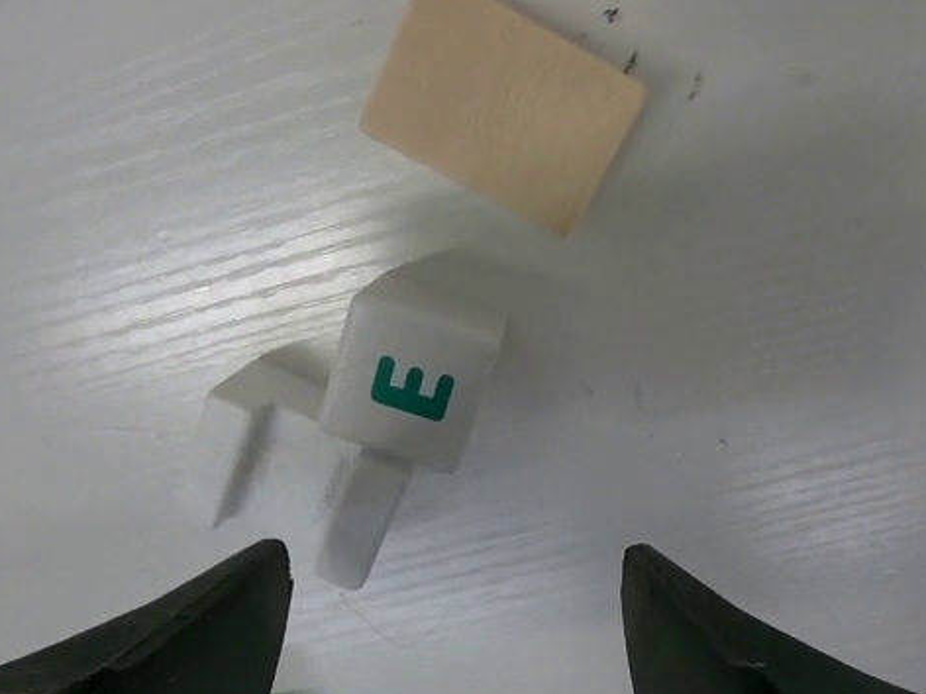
Distance of the small white block seen at (x=371, y=493) from the lens? Use millimeters.
161mm
the small white block seen at (x=371, y=493) how wide
Use millimeters.
13mm
